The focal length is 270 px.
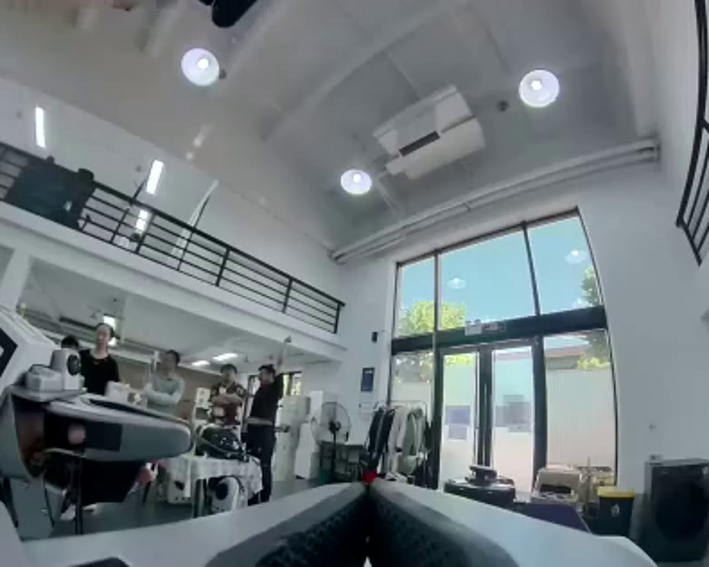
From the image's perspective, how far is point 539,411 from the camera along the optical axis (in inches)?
139.77

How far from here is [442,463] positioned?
425.4cm

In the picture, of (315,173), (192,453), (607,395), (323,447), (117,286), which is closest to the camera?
(192,453)

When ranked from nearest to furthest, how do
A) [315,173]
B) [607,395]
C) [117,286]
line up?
[607,395]
[117,286]
[315,173]

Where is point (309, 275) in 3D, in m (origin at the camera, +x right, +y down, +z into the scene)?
(-1.193, -0.232, 7.297)

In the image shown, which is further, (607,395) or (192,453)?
(607,395)

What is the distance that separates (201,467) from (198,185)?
593.5 cm

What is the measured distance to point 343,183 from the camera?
5.991 meters

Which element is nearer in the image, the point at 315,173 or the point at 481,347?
the point at 481,347

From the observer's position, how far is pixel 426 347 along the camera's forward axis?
18.559 ft

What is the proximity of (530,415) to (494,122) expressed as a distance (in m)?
5.462

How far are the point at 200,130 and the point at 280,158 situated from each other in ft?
6.582

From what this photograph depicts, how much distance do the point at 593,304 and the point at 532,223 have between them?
7.049 feet

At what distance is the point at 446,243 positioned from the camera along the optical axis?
20.924 feet

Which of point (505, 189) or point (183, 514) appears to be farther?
point (505, 189)

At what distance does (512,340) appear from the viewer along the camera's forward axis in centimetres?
442.2

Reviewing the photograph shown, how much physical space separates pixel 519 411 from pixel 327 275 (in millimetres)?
5828

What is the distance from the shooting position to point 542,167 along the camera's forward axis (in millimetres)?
4536

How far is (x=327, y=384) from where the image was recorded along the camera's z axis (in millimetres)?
6811

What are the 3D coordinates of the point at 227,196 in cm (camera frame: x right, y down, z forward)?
(-301.0, -217.3, 631.1)

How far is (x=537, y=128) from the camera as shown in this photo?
4.576 metres

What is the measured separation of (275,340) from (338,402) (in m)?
2.225

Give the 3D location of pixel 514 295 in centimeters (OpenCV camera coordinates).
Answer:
(309.2, 11.6, 485.9)
